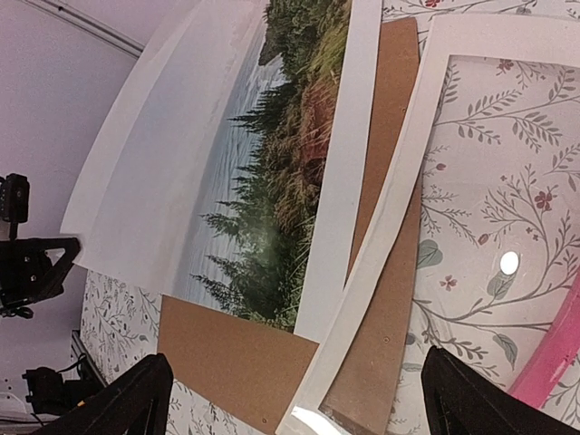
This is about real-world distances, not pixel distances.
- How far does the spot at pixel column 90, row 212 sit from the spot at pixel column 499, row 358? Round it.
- Roughly 37 cm
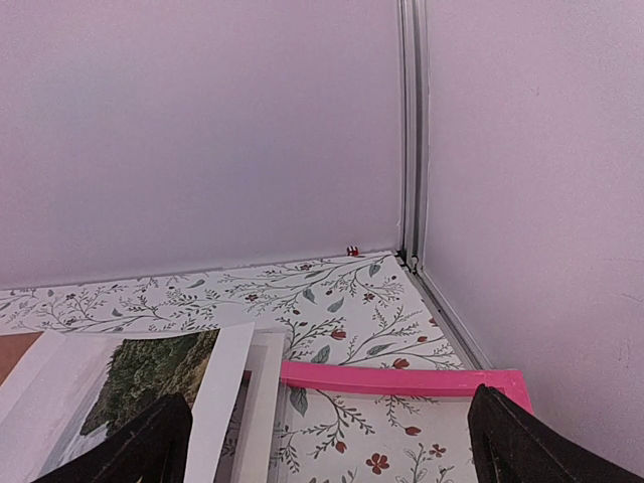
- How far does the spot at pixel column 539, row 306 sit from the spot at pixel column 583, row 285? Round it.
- Roughly 6 cm
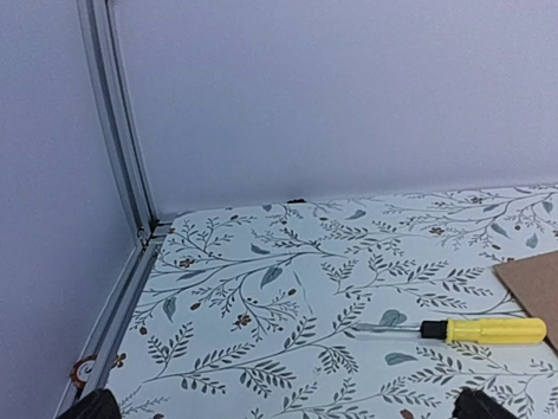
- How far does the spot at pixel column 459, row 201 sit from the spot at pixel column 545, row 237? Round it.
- Roughly 11 cm
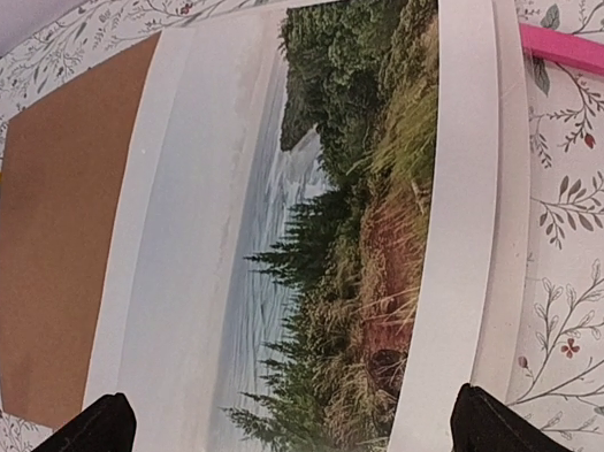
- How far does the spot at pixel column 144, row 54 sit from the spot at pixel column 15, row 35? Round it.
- Roughly 39 cm
